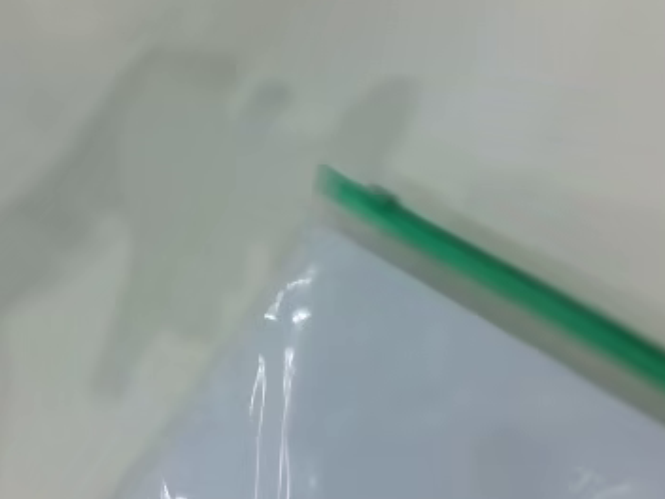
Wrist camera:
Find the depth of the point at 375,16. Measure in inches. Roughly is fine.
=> 18 in
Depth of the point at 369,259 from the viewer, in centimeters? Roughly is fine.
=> 39 cm
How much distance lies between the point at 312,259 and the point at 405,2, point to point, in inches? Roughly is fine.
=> 4 in
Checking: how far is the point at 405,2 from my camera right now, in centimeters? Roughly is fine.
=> 45 cm
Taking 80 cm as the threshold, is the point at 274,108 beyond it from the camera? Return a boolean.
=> false
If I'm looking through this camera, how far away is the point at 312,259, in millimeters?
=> 404 mm
